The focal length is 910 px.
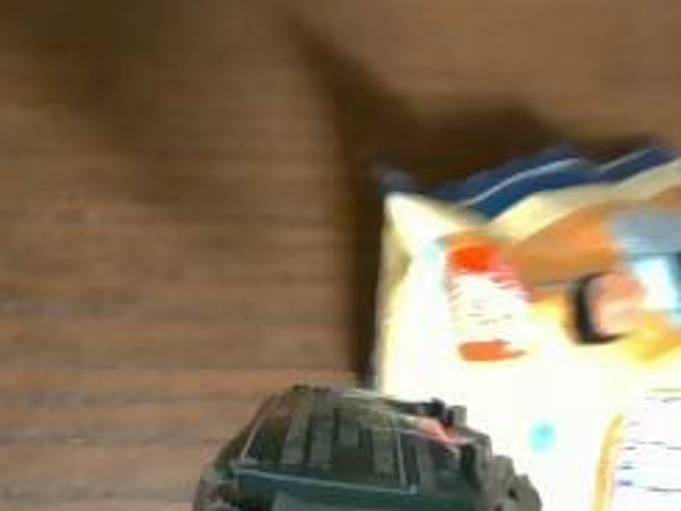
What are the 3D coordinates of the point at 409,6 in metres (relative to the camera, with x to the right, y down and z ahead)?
(0.019, -0.069, 0.258)

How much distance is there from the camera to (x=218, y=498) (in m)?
0.066

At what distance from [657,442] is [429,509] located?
18.2 centimetres

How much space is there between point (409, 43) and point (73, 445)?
0.464 ft

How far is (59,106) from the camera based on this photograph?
0.743ft

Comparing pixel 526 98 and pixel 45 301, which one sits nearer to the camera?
pixel 45 301

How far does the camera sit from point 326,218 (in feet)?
0.815

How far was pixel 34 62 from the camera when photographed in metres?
0.225

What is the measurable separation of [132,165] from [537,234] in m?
0.102

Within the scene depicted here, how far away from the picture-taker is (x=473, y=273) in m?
0.198

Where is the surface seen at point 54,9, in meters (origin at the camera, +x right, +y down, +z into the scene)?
(-0.070, -0.060, 0.227)

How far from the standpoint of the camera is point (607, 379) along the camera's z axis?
0.687ft

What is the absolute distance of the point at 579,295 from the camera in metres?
0.206

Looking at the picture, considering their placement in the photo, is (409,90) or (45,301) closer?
(45,301)

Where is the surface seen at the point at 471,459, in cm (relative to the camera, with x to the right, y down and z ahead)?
(1.0, 1.6, 7.0)

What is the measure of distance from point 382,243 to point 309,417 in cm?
17.8

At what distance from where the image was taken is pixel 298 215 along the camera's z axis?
246 mm

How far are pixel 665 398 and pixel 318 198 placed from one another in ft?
0.339

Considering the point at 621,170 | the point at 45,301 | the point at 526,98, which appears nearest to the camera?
the point at 45,301

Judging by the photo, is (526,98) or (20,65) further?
(526,98)

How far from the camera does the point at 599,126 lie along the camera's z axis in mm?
278

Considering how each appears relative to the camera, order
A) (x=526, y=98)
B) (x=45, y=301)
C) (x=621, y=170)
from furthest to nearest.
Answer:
1. (x=526, y=98)
2. (x=621, y=170)
3. (x=45, y=301)

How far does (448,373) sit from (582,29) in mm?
130
